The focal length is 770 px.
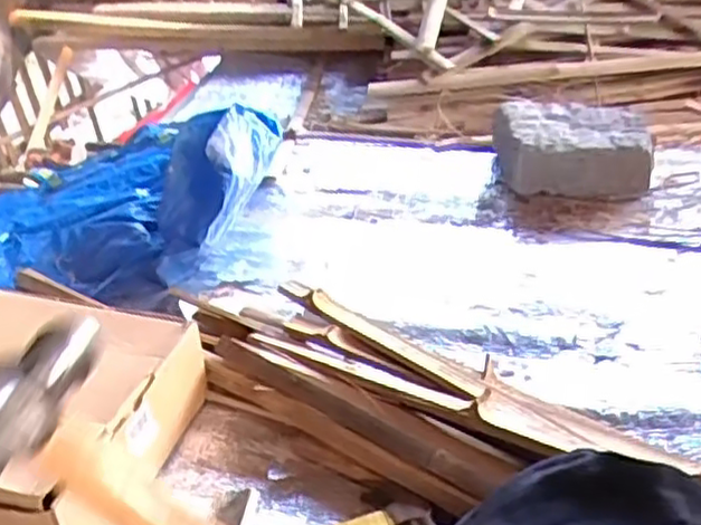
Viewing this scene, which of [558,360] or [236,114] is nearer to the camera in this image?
[558,360]

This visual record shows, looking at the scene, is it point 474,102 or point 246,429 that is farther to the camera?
point 474,102

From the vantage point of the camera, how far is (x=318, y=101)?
149.1cm

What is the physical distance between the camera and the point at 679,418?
0.76 metres

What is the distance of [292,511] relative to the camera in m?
0.71

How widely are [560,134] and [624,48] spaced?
375mm

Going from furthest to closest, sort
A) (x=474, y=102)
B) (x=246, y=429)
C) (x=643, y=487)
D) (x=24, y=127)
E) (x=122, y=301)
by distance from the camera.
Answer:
(x=24, y=127)
(x=474, y=102)
(x=122, y=301)
(x=246, y=429)
(x=643, y=487)

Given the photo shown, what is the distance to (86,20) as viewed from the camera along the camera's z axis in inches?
68.75

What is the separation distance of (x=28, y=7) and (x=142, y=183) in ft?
2.74

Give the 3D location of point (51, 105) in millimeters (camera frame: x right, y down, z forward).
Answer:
(-784, -413, 1988)

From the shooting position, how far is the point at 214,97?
158.3 centimetres

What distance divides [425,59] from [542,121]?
0.32m

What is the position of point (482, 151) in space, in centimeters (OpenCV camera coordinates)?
(20.7, -17.5, 123.1)

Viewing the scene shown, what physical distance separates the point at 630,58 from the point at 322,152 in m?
0.56

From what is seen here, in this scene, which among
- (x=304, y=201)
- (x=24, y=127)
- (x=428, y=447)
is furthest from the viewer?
(x=24, y=127)

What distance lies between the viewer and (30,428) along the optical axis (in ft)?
0.76

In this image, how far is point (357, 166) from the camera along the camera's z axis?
1.21 metres

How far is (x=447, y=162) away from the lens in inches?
47.13

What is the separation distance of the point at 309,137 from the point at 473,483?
81.6 centimetres

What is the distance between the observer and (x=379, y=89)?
1386mm

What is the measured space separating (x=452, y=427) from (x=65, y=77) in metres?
1.63

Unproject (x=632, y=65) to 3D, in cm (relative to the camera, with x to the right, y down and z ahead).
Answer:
(48.3, -34.0, 136.0)

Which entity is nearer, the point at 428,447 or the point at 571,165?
the point at 428,447
